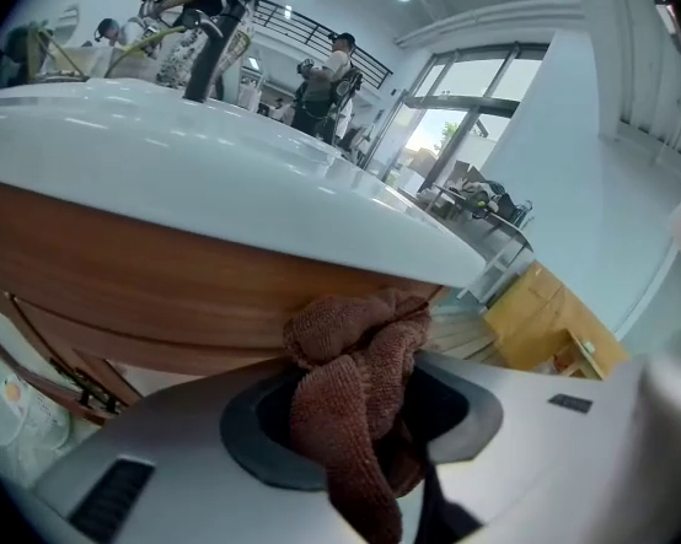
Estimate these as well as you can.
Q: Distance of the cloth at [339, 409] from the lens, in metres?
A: 0.063 metres.
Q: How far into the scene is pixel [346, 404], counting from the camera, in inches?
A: 2.5 inches.
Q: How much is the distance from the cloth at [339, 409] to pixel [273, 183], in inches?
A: 3.2 inches.
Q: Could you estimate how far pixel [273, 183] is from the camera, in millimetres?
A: 45 millimetres.
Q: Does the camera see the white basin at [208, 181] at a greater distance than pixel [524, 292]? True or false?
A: False.
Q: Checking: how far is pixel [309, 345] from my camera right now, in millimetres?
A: 78 millimetres.
